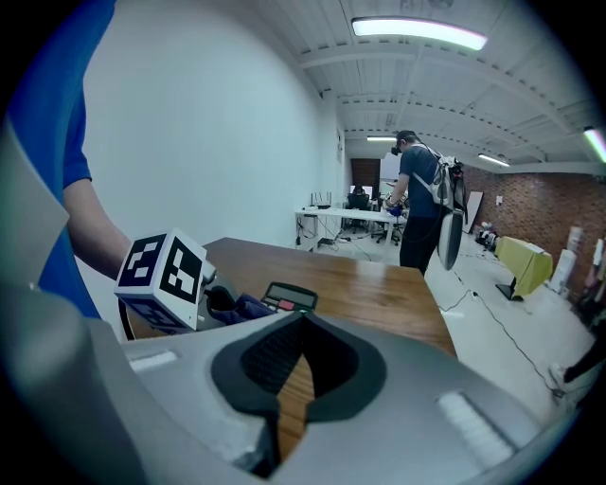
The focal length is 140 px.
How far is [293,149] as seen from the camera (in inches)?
57.58

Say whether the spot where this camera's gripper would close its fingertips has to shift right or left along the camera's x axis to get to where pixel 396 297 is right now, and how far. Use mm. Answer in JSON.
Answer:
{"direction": "right", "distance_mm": 245}

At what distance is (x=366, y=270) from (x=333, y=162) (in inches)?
93.37

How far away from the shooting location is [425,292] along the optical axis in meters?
0.320

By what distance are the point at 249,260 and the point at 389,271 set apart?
1.704 feet

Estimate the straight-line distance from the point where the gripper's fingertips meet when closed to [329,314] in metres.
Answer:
0.221

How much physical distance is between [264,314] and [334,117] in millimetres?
2986

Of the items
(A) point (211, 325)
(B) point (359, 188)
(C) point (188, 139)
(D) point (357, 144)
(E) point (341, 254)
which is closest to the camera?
(A) point (211, 325)

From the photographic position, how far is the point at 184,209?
0.592 metres

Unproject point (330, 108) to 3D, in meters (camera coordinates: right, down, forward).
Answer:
(0.483, -2.368, 1.993)

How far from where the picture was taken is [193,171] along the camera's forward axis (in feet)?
1.971

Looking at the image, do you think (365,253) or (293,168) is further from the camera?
(365,253)

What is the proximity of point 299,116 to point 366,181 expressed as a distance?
4.173m

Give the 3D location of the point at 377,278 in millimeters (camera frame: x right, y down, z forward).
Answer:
(227, 118, 407)

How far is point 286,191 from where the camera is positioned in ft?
4.795

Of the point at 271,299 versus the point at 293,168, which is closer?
the point at 271,299

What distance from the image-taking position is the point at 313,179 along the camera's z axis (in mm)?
2105

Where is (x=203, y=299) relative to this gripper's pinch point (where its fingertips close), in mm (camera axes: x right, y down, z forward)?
(-128, 26, 55)

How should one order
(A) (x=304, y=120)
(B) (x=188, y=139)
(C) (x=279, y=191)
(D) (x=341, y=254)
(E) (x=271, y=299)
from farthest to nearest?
(D) (x=341, y=254) > (A) (x=304, y=120) > (C) (x=279, y=191) > (B) (x=188, y=139) > (E) (x=271, y=299)

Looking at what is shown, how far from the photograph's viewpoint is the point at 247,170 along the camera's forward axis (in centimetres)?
94.4

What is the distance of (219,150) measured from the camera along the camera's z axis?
2.314ft

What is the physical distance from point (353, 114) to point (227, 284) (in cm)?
424.5

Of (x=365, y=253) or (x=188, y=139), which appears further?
(x=365, y=253)

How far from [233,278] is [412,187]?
1.204 metres

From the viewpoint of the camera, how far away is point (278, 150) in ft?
4.064

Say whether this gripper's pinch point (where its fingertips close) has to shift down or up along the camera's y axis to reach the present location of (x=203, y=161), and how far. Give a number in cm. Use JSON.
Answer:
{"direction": "up", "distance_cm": 49.2}

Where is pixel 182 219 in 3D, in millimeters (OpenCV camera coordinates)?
(-613, -110, 591)
